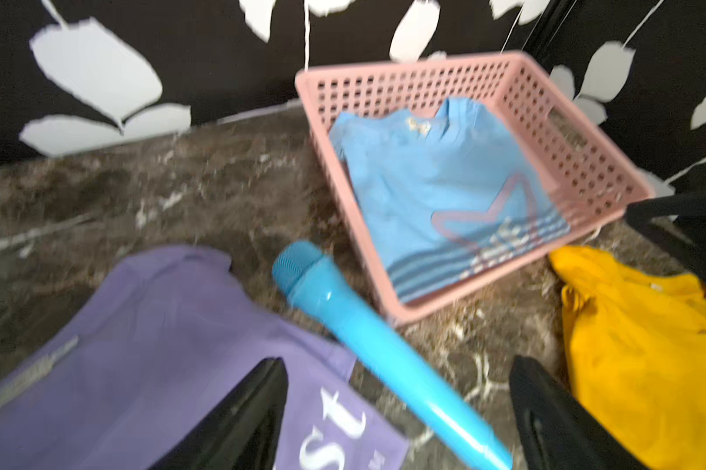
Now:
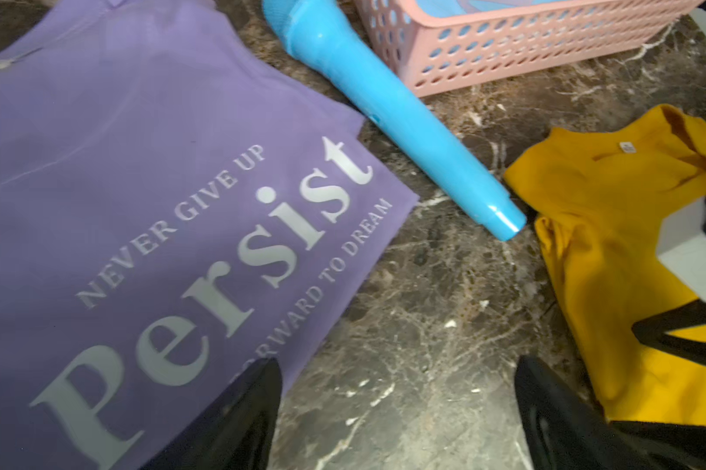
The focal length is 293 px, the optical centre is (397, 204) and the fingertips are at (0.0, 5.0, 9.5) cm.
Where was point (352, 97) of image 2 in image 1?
[347, 346]
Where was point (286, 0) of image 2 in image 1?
[293, 273]
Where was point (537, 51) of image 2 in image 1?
[506, 260]
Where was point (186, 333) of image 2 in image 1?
out of view
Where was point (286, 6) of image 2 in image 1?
[292, 279]
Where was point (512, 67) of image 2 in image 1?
[486, 277]
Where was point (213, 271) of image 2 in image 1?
out of view
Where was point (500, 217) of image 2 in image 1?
[489, 458]
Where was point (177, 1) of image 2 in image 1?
[200, 273]
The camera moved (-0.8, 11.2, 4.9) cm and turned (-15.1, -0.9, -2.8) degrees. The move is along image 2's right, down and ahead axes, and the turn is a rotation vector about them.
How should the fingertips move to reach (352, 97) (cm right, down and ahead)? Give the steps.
Same point in image 1: (347, 346)
Lens distortion: small, but non-square pixels can throw off triangulation
Depth by eye: about 20.9 cm
Right of the camera: about -3.2 cm
Down from the camera: about -7.2 cm
Offset = (right, down, depth) - fingertips = (-3.2, -7.2, 20.9) - (0.0, 5.0, 9.5) = (-3.2, -12.2, 11.4) cm
If I closed now, would that point be between the fingertips? no
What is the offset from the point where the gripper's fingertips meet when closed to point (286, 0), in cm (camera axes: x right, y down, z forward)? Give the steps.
Same point in image 1: (293, 273)
Lens distortion: small, but non-square pixels can throw off triangulation
Depth by eye: about 19.4 cm
Right of the camera: about -7.3 cm
Down from the camera: about -12.7 cm
Offset = (right, down, depth) - fingertips = (-7.3, -12.7, 19.4) - (0.0, 5.0, 9.5) = (-7.3, -17.7, 9.9) cm
If I closed now, would that point be between the fingertips? no
